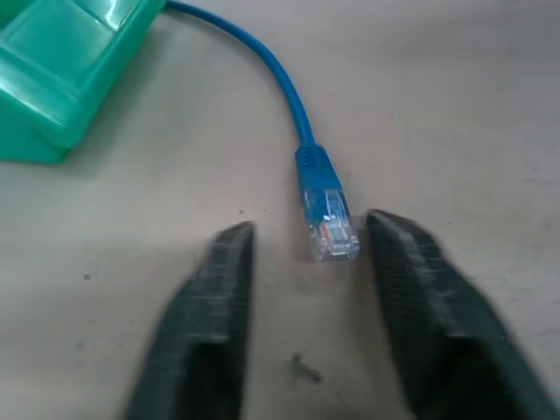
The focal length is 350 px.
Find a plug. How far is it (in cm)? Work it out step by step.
Location: (335, 241)
Edges: (303, 207), (344, 197)
Span in pixels = √((344 - 303)² + (207 - 197)²) = 42 px
Actual span ≈ 1.2 cm
Depth = focal length · actual span / span in pixels = 350 · 1.2 / 42 = 10.0 cm
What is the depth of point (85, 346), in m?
0.094
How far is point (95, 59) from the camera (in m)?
0.121
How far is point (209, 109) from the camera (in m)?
0.136
